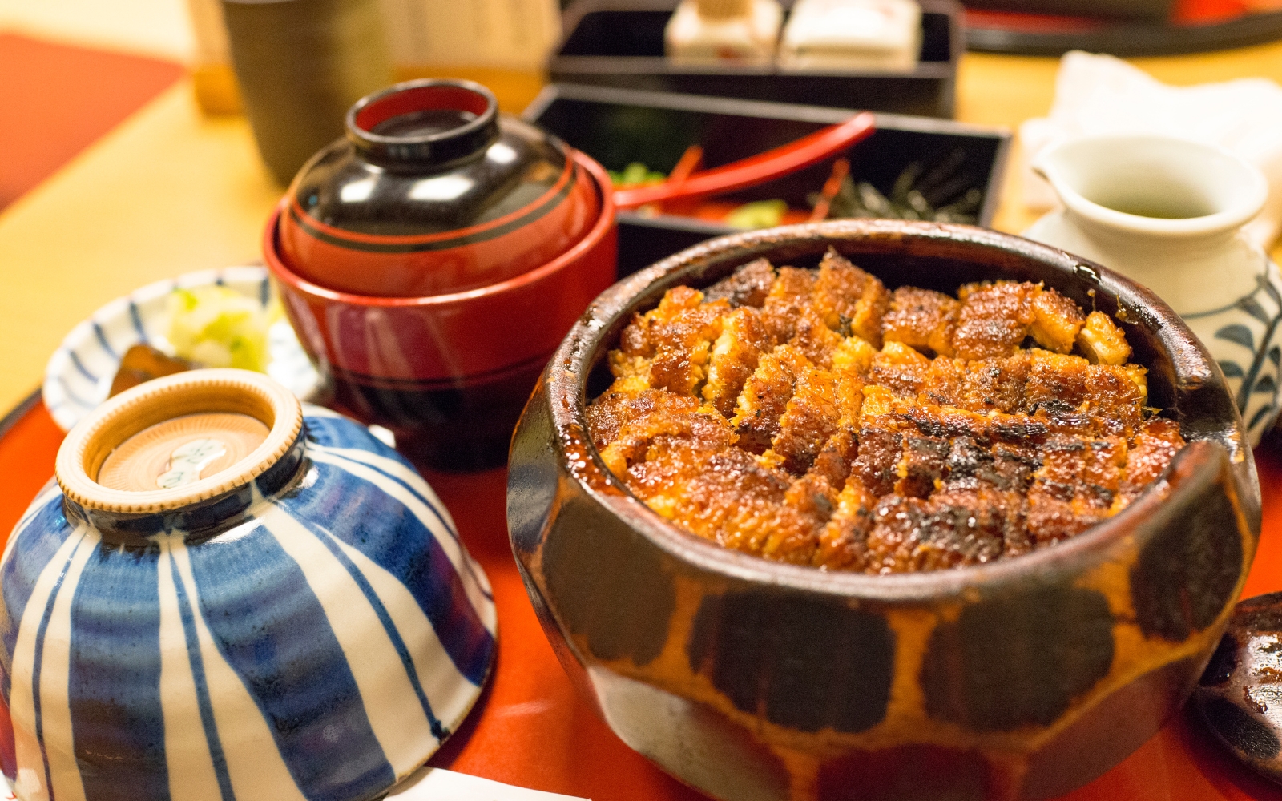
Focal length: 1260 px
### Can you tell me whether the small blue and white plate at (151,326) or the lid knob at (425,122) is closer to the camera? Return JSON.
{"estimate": "lid knob"}

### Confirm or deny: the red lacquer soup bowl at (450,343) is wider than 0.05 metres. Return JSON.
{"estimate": true}

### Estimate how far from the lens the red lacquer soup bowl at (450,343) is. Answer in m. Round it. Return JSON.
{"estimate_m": 0.39}

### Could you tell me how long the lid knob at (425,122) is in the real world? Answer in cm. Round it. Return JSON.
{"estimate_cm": 5}

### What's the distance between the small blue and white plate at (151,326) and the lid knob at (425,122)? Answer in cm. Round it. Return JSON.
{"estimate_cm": 15}

